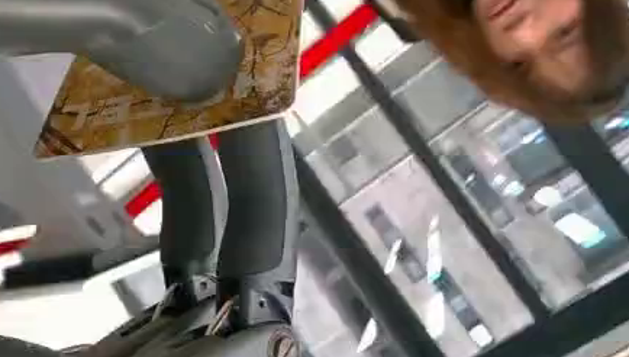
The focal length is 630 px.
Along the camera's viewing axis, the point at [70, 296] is 110 cm out.
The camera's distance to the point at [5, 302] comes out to 113 cm.
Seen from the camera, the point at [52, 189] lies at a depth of 125 cm.
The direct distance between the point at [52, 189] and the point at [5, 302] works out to 25 cm.
